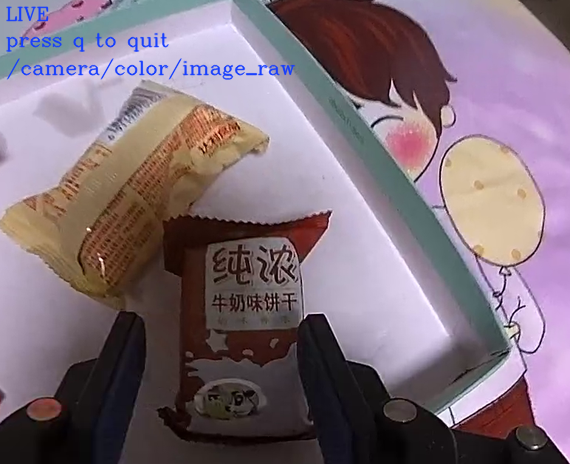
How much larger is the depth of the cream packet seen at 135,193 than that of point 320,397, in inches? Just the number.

2.1

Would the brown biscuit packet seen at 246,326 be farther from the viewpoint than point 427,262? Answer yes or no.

no

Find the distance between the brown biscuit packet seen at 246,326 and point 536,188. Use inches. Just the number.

6.4

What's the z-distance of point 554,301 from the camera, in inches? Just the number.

7.0

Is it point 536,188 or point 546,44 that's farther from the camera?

point 546,44

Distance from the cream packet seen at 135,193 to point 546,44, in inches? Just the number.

11.3

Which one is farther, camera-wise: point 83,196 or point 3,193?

point 3,193

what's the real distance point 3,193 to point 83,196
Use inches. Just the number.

3.1

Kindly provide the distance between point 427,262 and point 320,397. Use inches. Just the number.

3.6

